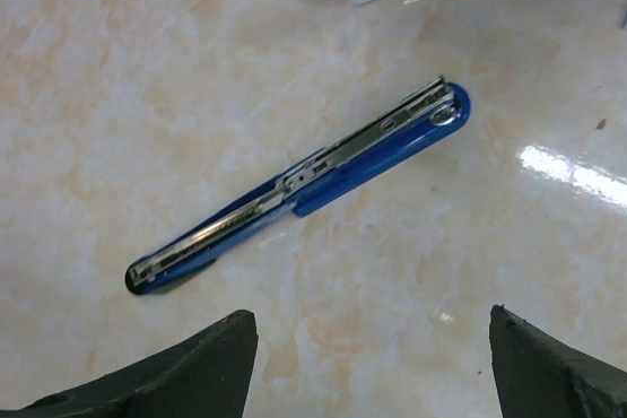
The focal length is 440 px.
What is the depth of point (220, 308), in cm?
34.5
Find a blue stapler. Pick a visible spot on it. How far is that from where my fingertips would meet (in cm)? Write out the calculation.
Where the fingertips would meet: at (370, 320), depth ≈ 14.9 cm
Blue stapler: at (435, 111), depth ≈ 30.2 cm
Forward = object depth − fingertip depth = 30.2 − 14.9 = 15.3 cm
Right of the fingertips ≈ 4.6 cm
Down from the fingertips ≈ -12.4 cm
Total distance = √(forward² + right² + down²) = √(15.3² + 4.6² + (-12.4)²) = 20.2 cm
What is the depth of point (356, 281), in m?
0.33
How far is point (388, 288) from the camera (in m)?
0.32
